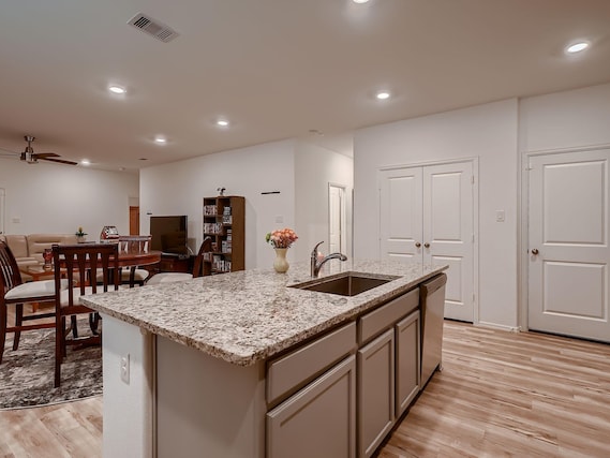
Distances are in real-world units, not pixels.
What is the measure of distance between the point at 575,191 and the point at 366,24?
2.78 m

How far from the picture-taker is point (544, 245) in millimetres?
3518

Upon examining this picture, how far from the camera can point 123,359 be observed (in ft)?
4.48

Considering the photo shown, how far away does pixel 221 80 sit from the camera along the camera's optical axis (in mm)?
3305

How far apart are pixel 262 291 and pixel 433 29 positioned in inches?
87.3

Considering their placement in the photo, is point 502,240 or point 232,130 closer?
point 502,240

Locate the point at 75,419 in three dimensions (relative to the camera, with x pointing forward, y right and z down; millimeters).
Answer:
(2105, -1423, 1186)

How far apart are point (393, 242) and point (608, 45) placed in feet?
9.14

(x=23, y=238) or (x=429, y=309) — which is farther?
(x=23, y=238)

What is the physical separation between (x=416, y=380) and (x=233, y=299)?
54.6 inches

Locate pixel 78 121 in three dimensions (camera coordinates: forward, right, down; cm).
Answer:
(461, -307, -146)

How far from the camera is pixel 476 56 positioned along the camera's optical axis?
108 inches

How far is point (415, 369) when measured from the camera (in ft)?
6.95

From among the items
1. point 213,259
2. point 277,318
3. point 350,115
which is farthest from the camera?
point 213,259

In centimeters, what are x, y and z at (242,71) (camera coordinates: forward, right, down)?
(309, -57, -146)

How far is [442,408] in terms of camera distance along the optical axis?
2158 millimetres

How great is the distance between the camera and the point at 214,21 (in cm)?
233

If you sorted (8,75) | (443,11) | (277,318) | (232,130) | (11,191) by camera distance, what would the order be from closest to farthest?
(277,318) → (443,11) → (8,75) → (232,130) → (11,191)

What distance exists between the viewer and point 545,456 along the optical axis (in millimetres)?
1702

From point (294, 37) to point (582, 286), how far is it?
3681 millimetres

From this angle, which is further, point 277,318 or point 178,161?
point 178,161

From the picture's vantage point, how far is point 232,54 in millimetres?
2775

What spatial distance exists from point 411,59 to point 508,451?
9.40ft
